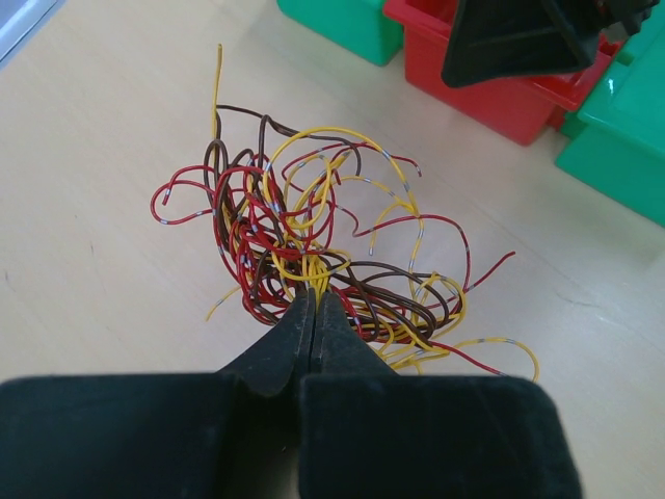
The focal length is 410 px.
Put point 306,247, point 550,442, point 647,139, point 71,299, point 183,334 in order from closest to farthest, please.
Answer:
point 550,442, point 306,247, point 647,139, point 183,334, point 71,299

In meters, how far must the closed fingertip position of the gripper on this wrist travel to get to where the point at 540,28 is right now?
0.149

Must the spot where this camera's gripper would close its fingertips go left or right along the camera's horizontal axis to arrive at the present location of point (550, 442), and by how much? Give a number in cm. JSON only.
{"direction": "right", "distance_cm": 2.3}

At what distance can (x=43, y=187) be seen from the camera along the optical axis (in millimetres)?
339

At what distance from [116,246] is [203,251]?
0.242 feet

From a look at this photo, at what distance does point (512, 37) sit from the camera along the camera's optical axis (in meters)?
0.182

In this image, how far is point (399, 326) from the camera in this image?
0.564 feet

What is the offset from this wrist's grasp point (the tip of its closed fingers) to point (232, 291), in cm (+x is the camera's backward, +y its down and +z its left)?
(-14.5, 1.0, 6.9)

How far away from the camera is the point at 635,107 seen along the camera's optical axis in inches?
7.89

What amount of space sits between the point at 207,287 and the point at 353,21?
8.34 inches

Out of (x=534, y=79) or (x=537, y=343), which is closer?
(x=534, y=79)

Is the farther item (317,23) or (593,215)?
(317,23)

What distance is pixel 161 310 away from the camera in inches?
11.93

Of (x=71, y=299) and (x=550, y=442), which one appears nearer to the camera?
(x=550, y=442)

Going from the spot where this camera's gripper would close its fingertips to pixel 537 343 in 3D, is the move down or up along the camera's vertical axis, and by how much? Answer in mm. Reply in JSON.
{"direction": "down", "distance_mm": 40}

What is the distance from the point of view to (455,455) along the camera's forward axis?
0.031 meters

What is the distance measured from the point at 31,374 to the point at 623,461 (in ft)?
1.364

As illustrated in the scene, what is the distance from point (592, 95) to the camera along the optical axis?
0.670 ft

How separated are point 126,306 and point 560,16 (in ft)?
1.046

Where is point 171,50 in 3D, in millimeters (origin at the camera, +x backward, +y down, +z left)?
(-340, -173, 138)

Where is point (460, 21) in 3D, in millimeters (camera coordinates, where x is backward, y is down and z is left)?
(-187, -109, -58)

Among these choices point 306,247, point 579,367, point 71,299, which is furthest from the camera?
point 71,299

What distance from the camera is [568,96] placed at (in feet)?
0.661

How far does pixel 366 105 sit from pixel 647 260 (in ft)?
0.704

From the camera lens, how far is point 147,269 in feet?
1.019

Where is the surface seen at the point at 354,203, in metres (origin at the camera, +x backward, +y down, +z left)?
(-0.292, -0.037, -0.014)

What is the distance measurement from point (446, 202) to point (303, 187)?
0.335ft
